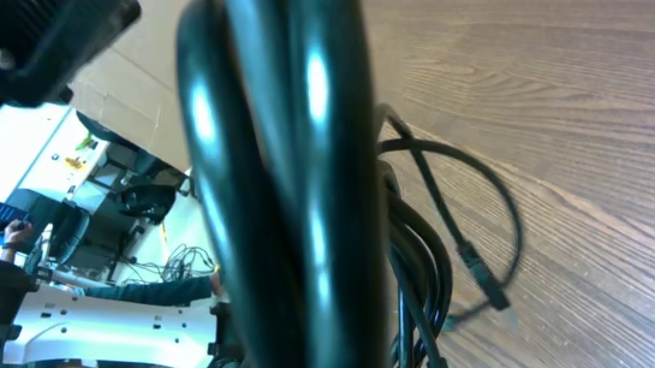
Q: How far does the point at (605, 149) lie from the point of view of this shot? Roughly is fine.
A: Approximately 0.42 meters
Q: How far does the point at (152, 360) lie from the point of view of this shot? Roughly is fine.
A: Approximately 0.42 meters
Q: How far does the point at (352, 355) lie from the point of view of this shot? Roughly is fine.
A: Approximately 0.06 meters
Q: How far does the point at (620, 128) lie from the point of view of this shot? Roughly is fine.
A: Approximately 0.42 meters
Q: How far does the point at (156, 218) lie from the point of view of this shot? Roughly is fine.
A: Approximately 3.64 meters
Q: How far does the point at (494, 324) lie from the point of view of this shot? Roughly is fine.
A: Approximately 0.42 meters
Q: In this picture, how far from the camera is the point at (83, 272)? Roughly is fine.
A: Approximately 3.60 meters
